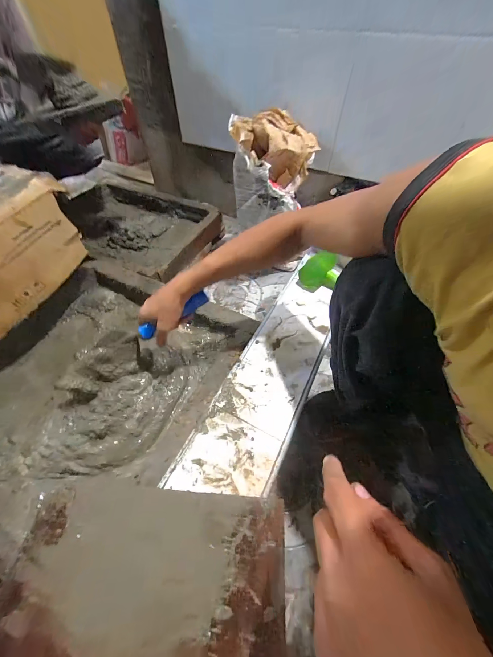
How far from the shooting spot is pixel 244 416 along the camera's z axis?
1.478 feet

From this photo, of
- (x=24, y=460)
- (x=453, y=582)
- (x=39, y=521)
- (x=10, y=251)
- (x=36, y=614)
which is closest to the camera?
(x=453, y=582)

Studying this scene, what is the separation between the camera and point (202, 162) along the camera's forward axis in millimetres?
989

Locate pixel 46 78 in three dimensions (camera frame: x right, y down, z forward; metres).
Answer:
(-0.492, -0.615, 0.605)

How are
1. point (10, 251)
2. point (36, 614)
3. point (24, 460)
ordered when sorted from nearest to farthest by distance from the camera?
point (36, 614) → point (24, 460) → point (10, 251)

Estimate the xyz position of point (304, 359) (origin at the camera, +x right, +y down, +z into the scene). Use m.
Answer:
(0.124, 0.066, 0.526)

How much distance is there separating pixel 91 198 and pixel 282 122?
815 mm

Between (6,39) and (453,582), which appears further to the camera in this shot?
(6,39)

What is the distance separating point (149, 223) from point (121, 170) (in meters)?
0.53

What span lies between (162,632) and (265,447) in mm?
242

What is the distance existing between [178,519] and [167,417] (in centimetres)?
18.0

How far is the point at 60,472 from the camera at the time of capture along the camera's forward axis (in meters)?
0.45

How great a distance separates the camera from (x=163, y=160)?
1.02 meters

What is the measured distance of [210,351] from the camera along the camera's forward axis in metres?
0.61

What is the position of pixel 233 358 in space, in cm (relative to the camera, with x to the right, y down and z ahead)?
(-2.9, 7.0, 56.4)

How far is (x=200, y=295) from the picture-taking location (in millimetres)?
487

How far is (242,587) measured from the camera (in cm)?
31.4

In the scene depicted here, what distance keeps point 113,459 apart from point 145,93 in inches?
45.24

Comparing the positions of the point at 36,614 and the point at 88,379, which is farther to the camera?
the point at 88,379

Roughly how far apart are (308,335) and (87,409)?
1.579ft

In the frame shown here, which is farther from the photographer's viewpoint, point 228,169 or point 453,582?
point 228,169

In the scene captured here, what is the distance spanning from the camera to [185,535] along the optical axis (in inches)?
13.69

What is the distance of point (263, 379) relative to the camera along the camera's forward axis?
19.61 inches
